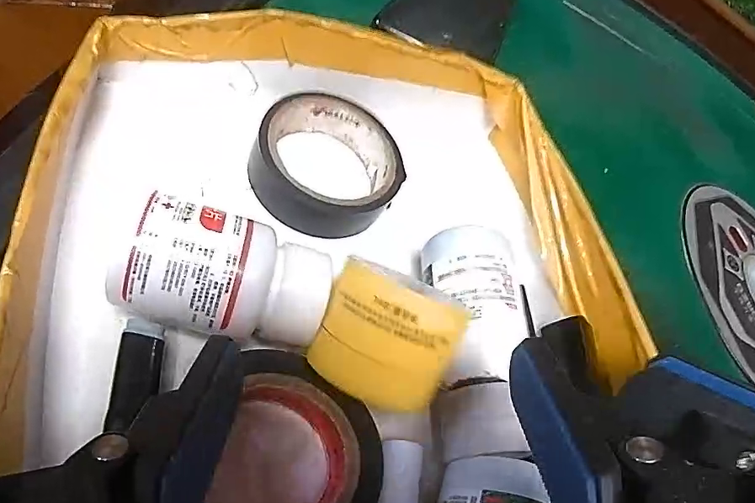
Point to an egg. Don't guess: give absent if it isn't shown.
absent

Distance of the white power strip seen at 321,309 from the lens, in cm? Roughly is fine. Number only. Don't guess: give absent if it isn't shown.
absent

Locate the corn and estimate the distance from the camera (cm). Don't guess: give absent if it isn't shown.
absent

